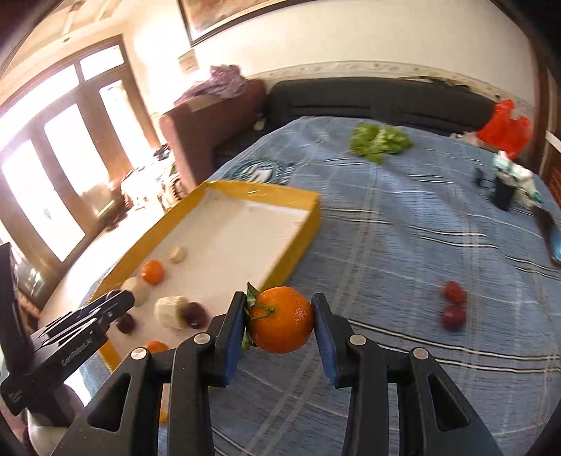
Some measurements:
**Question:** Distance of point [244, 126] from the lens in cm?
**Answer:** About 141.5 centimeters

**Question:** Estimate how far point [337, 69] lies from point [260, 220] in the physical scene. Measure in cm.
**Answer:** About 157.5 centimeters

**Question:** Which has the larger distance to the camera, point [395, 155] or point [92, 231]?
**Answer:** Point [92, 231]

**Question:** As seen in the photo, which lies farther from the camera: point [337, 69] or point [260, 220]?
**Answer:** Point [337, 69]

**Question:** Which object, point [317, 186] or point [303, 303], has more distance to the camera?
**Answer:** Point [317, 186]

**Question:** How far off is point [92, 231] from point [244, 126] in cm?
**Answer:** About 244.7 centimeters

